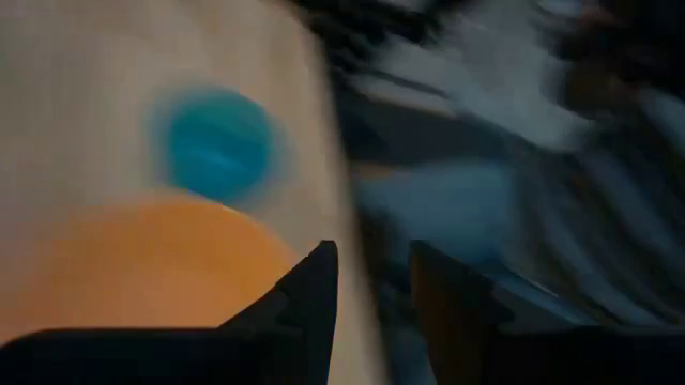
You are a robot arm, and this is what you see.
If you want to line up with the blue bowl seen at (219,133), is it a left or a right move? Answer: left
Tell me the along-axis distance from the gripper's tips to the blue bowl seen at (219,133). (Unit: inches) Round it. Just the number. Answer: 11
